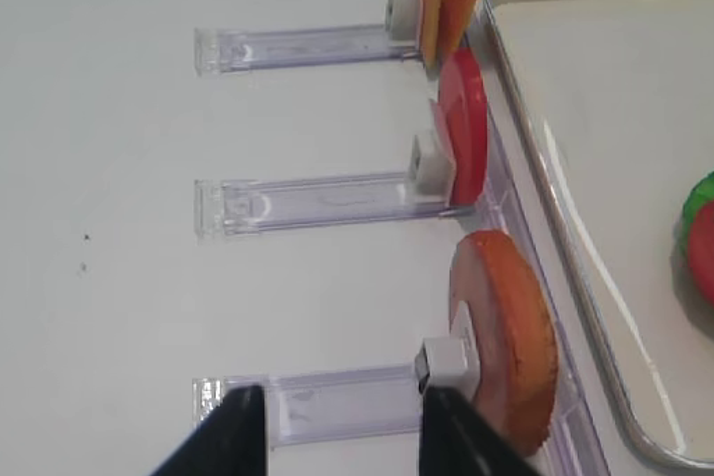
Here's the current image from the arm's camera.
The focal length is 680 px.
The gripper needs to line up with the tomato slice near column 462, row 107; what side-to-side move does that take?
Options: right by 0.064 m | left by 0.064 m
right by 0.064 m
Is the gripper going to be short of the tomato slice near column 462, row 107 even after moving 0.53 m in the direction it points?
Options: No | Yes
No
